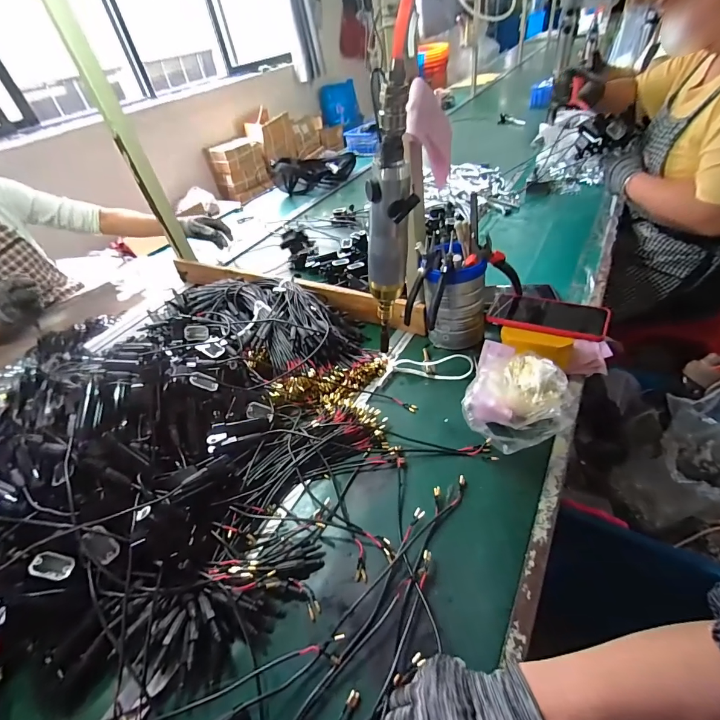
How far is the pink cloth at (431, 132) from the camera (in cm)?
47.6
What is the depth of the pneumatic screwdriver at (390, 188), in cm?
37.3
